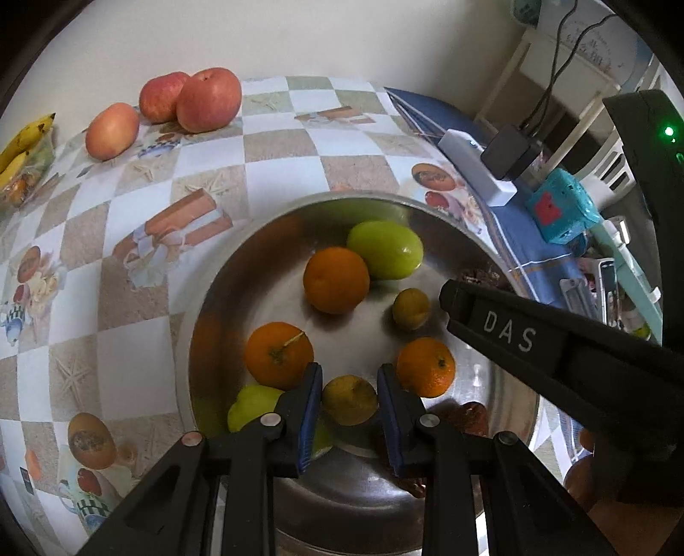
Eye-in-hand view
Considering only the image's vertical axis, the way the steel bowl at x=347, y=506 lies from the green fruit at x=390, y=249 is down.
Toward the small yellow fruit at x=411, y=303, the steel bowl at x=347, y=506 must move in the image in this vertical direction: up.
